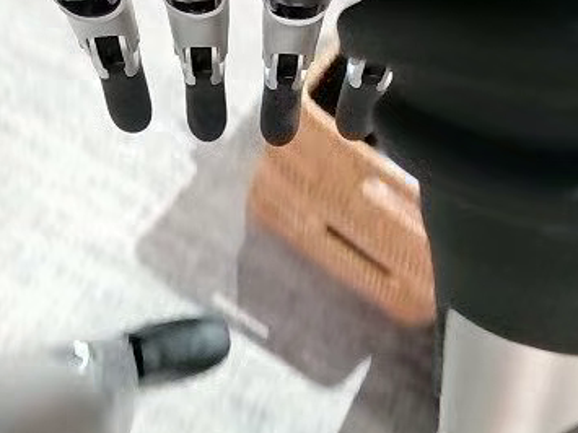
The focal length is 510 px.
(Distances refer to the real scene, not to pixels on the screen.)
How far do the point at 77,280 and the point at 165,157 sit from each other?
185mm

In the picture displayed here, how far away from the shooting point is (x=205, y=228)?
60.6 centimetres

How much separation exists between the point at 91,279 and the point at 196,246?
0.412ft

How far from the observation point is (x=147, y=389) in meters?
0.526

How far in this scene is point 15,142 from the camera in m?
0.571

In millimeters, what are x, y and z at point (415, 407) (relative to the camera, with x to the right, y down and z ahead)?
(149, 228, 611)

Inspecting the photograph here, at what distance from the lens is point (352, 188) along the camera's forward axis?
0.462 metres

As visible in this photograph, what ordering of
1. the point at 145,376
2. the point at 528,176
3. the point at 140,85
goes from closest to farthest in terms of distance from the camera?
the point at 528,176 → the point at 140,85 → the point at 145,376

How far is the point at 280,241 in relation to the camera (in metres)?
0.626

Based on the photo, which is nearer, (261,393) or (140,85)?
(140,85)

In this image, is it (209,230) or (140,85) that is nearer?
(140,85)

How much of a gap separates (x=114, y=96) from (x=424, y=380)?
0.567 m

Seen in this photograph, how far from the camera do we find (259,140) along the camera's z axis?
2.181ft

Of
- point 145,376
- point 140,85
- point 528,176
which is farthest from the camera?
point 145,376

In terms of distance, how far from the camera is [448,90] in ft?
0.190

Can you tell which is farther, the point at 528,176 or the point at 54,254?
the point at 54,254

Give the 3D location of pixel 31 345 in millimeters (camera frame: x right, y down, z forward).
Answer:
(-274, 138, 507)

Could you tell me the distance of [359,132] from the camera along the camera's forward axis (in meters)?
0.161

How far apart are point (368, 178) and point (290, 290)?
0.222 m

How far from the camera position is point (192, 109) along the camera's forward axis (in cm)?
17.1

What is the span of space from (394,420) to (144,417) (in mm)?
289

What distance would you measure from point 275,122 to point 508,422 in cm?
12.6

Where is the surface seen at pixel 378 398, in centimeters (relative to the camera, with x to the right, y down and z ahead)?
(10.4, 21.4, 60.0)
